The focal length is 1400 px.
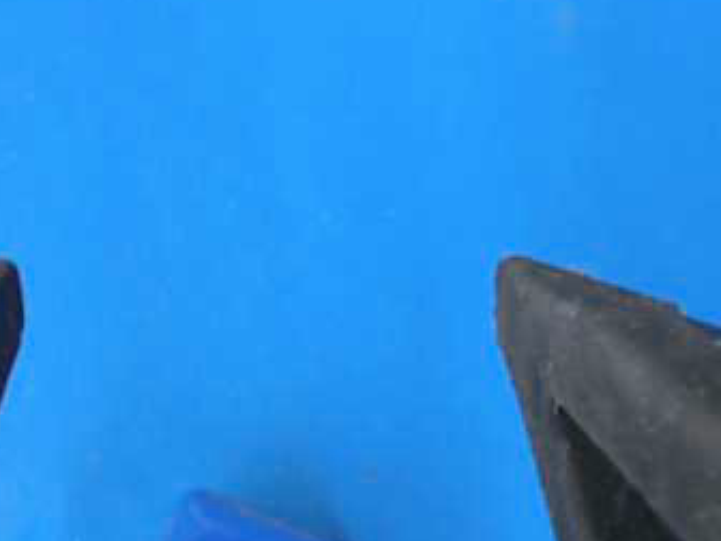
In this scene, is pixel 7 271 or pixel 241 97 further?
pixel 241 97

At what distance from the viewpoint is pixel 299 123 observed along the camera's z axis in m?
0.309

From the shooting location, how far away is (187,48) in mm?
311

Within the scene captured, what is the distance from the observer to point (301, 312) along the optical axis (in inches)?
11.78

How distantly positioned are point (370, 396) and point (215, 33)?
89 millimetres

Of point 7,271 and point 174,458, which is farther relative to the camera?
point 174,458

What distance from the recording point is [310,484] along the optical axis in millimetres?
291

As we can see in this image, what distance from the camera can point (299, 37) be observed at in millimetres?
314

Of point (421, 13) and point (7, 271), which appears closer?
point (7, 271)

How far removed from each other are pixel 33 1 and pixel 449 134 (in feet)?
0.323

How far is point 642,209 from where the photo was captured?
31.2cm

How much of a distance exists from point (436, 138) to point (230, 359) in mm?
67

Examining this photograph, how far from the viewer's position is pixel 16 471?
0.937 ft

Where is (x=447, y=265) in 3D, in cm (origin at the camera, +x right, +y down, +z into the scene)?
(1.9, -0.1, 30.5)

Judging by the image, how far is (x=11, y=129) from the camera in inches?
11.91

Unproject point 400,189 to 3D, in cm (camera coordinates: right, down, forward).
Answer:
(0.9, -1.8, 30.8)

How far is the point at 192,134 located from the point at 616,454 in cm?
20.5

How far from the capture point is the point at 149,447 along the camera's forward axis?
0.289 metres

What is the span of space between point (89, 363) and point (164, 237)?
32 mm

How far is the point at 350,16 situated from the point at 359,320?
70 millimetres

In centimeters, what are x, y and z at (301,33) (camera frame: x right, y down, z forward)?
(-1.3, -5.4, 31.4)
